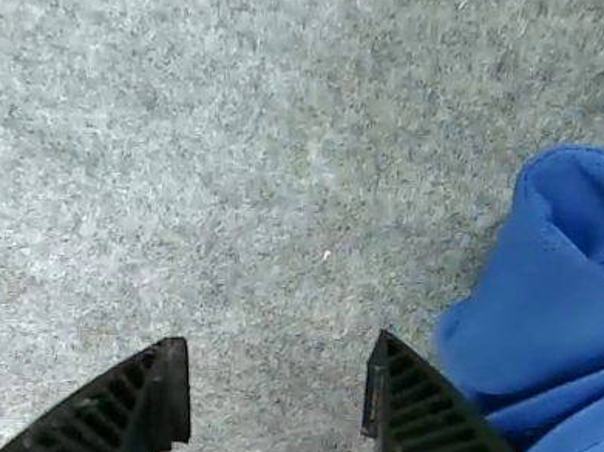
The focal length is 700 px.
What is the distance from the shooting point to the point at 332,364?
0.20 meters

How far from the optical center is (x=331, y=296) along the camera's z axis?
197 mm

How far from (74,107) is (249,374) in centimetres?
8.8

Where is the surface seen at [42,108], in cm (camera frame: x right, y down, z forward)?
(-6.5, -3.0, 17.1)

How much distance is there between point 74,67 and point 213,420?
10.6cm

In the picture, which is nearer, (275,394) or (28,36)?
(28,36)

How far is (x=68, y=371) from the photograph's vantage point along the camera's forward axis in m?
0.19

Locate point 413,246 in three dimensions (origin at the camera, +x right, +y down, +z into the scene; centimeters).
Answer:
(3.0, 0.6, 19.7)

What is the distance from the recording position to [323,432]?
210mm

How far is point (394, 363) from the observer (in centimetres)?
12.3

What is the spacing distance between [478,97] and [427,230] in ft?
0.12

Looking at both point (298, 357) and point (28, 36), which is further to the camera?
point (298, 357)

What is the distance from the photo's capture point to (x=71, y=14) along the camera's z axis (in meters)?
0.17

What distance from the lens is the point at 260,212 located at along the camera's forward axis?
187mm

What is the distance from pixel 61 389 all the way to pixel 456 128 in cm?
13.0

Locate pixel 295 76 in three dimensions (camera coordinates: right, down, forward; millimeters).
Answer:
(-2, -38, 179)

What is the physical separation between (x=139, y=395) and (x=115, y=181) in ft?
0.26

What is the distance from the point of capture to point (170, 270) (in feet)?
0.62

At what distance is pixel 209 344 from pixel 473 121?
92 millimetres

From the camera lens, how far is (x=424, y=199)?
0.19 metres
